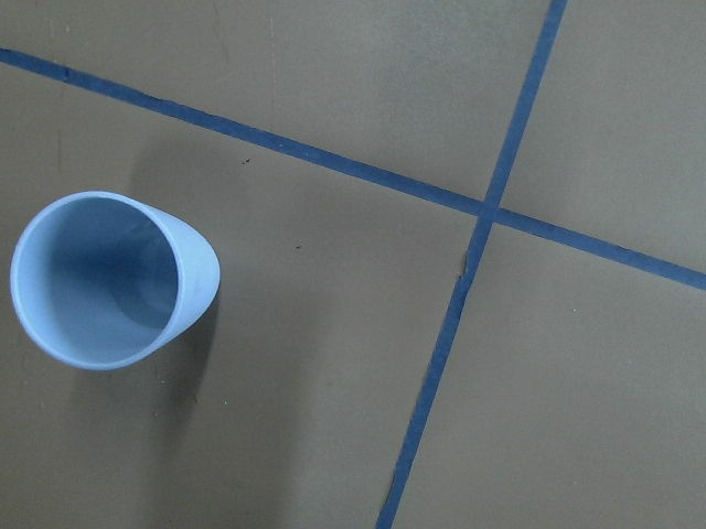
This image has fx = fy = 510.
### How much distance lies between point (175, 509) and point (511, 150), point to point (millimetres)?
317mm.

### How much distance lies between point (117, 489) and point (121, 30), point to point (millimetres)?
298mm.

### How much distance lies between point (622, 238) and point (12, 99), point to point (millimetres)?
402mm.

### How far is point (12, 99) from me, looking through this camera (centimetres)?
32.8cm.

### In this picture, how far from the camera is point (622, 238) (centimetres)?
32.5cm.

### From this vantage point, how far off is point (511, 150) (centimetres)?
32.5cm.

